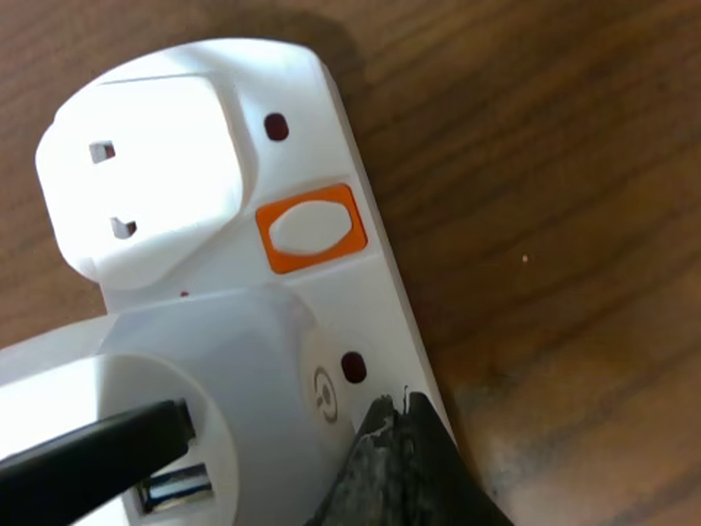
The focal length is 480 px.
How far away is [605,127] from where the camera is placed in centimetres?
11.2

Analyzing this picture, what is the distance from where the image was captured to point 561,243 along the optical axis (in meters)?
0.114

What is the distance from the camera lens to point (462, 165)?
4.71 inches

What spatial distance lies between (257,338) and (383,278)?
3.8cm

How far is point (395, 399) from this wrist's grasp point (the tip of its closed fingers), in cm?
1.0

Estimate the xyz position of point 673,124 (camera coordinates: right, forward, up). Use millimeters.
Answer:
(78, 108, 33)

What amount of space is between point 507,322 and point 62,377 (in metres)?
0.093

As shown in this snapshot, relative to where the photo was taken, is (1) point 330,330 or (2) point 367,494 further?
(1) point 330,330

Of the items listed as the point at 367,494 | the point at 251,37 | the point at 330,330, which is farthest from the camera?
the point at 251,37

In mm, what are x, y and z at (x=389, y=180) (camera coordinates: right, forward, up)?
(10, 124, 22)

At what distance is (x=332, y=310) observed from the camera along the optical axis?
0.335 ft

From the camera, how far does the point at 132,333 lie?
77 millimetres

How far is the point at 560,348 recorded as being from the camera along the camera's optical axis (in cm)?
11.4

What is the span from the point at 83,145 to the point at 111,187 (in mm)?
12

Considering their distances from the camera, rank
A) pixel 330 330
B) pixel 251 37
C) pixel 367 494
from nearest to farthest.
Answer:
pixel 367 494
pixel 330 330
pixel 251 37

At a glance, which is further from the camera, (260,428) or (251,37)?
(251,37)

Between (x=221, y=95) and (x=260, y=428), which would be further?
(x=221, y=95)

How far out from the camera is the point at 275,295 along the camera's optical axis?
0.082m

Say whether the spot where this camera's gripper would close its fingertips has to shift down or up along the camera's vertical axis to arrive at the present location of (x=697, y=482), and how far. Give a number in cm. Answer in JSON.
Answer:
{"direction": "down", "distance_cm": 1.8}

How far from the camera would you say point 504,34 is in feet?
0.386

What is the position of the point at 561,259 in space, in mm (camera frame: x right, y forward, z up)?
(52, 114, 1)

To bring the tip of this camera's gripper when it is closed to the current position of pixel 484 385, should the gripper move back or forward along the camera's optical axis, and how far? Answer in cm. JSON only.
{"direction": "forward", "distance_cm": 2.3}

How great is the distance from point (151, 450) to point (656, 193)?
0.117 metres

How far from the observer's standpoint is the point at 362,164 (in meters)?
0.125

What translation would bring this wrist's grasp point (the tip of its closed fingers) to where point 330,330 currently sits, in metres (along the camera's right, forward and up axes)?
(-0.010, 0.006, 0.020)

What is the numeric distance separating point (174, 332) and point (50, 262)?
0.095 metres

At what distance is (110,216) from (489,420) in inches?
4.01
